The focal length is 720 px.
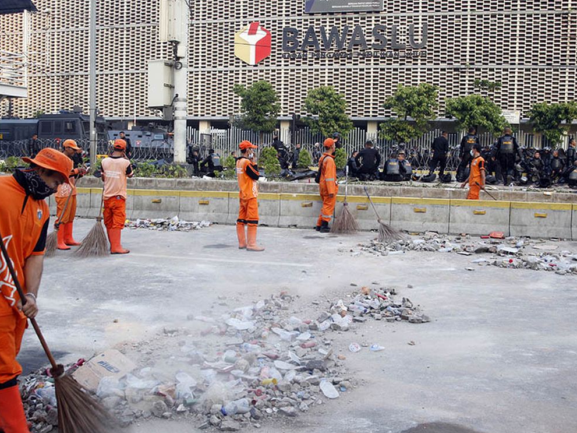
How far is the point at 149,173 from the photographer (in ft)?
62.8

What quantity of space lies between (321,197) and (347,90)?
83.9 ft

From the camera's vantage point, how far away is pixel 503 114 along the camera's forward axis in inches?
1410

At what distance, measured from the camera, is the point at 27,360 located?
19.8 feet

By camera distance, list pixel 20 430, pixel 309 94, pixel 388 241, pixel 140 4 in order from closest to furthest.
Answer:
1. pixel 20 430
2. pixel 388 241
3. pixel 309 94
4. pixel 140 4

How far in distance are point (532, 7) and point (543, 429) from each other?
120ft

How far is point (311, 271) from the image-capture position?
33.1ft

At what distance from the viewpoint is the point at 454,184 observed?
21609 millimetres

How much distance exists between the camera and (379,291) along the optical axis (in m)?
8.80

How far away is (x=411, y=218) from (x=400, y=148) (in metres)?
13.7

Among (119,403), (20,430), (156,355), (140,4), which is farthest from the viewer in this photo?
(140,4)

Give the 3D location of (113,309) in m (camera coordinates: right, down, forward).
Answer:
(-1.90, 1.00, 7.77)

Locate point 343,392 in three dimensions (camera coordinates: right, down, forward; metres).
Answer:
(0.41, 1.32, 5.38)

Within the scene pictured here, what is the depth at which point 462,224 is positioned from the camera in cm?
1415

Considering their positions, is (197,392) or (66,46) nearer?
(197,392)

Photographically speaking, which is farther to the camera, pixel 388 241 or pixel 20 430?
pixel 388 241

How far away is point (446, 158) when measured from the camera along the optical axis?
74.2 ft

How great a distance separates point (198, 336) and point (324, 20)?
115 ft

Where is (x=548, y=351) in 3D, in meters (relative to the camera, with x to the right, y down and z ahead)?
(2.31, 1.20, 6.40)

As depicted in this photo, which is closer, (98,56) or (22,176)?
(22,176)

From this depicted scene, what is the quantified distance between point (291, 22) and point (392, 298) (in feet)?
111

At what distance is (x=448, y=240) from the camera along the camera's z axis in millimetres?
13223

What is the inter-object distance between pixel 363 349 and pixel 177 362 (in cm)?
173
